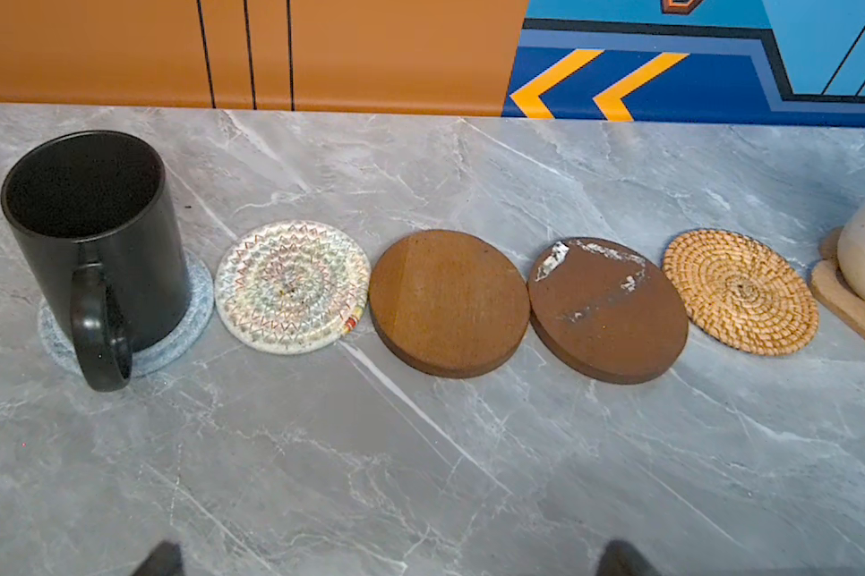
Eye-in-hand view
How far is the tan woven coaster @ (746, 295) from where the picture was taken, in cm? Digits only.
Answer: 43.4
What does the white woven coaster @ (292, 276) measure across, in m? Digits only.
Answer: 0.100
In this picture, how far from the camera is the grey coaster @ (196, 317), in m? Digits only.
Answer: 0.384
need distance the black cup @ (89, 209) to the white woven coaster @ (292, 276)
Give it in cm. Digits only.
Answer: 13.0
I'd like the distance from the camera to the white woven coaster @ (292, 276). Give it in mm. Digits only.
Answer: 411
